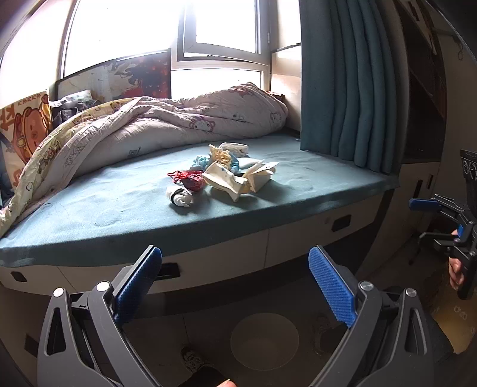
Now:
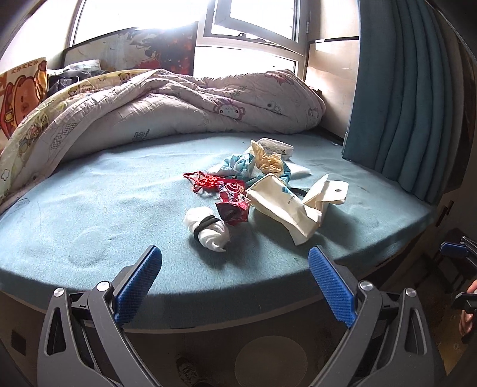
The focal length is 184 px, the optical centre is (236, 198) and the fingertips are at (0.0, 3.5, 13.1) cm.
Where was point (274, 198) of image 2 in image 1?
[218, 175]
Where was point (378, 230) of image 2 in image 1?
[310, 192]
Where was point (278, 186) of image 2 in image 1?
[219, 168]
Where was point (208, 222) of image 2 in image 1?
[178, 191]
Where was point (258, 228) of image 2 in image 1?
[212, 196]
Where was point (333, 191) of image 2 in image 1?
[264, 167]
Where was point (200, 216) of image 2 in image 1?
[174, 189]
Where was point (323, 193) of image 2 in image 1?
[254, 169]
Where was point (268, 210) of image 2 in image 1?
[214, 183]
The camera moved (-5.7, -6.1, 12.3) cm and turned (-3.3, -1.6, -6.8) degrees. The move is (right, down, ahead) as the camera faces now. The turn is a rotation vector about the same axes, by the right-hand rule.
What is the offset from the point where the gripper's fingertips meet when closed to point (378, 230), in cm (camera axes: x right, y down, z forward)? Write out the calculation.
In image 1: (310, 192)
Lens distortion: too large to triangulate
Depth by eye: about 21.0 cm
Right of the camera: about 21.0 cm
Down from the camera: about 4.8 cm
Offset = (right, down, depth) - fingertips = (21.0, 4.8, 21.0) - (0.0, 3.5, 13.1) = (21.0, 1.3, 7.9) cm
Between the fingers? no
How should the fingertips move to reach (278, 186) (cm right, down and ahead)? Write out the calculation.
In image 1: (219, 168)
Lens distortion: small
With the camera's turn undone = (219, 168) rotated by (3.3, 1.6, 6.8) degrees = (228, 156)
Disparity in x = 228 - 278 = -50 px
Pixels from centre = 228 - 236 = -8 px
Depth = (focal length * move right - pixels from centre * move ahead) / disparity = (184 * (-5.7) - (-8) * 12.3) / (-50) = (-1048.8 - (-98.4)) / (-50) = -950.4 / (-50) = 19.0 cm
Right of the camera = (x - centre x) * depth / focal length = (278 - 236) * 19.0 / 184 = 4.3 cm
Down from the camera = (y - centre y) * depth / focal length = (186 - 198) * 19.0 / 184 = -1.2 cm
Offset = (right, down, depth) - fingertips = (4.3, -1.2, 19.0) - (0.0, 3.5, 13.1) = (4.3, -4.7, 5.9) cm
Between the fingers? no
